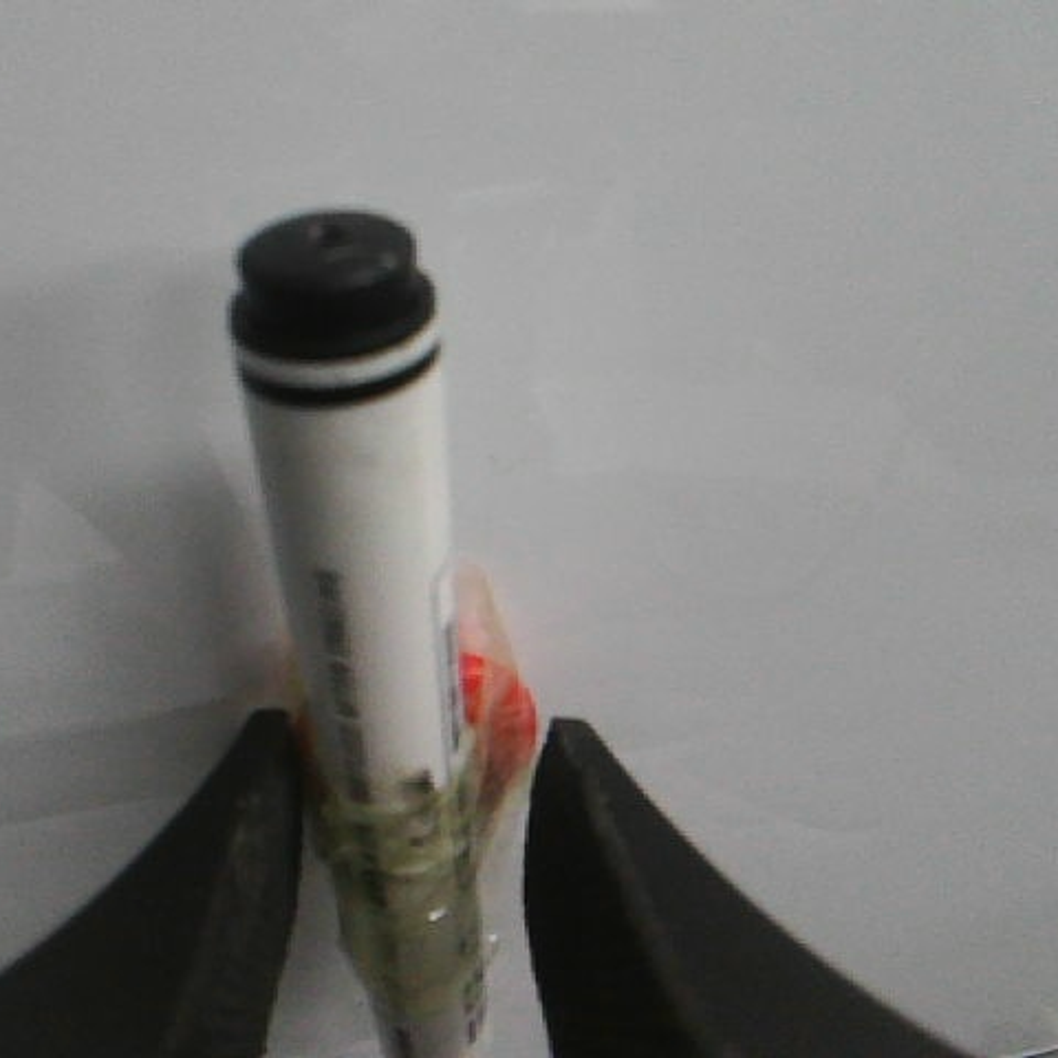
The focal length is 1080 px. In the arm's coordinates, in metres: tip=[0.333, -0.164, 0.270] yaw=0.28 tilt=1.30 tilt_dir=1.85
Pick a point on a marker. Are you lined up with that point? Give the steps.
Marker: at (360, 576)
Spot straight below the gripper: (420, 794)
Error right in the picture: about -0.007 m
Error up in the picture: about -0.009 m, after correcting for the viewing angle (in raw pixels, the point is above the landing spot)
Picture right, in the arm's axes = (cos(yaw), sin(yaw)) = (cos(0.28), sin(0.28)) = (0.961, 0.276)
Picture up, in the arm's axes = (-sin(yaw), cos(yaw)) = (-0.276, 0.961)
Move = error right * picture right + error up * picture up = -0.007 * (0.961, 0.276) + (-0.009) * (-0.276, 0.961) = (-0.004, -0.011) m
New position = tip + move = (0.333, -0.164) + (-0.004, -0.011) = (0.329, -0.175) m
Distance to move = sqrt((-0.004)^2 + (-0.011)^2) = 0.012 m
Lined up (within 0.02 m)? 0.012 < 0.02, so yes
